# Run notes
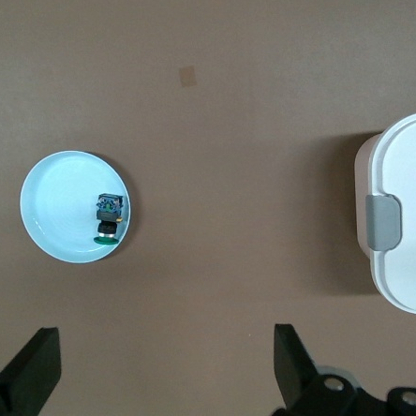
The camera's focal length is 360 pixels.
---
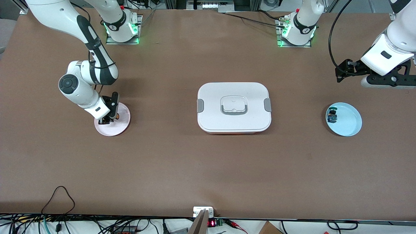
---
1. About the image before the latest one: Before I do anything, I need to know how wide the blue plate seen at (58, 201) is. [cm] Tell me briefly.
Maybe 18.4 cm.
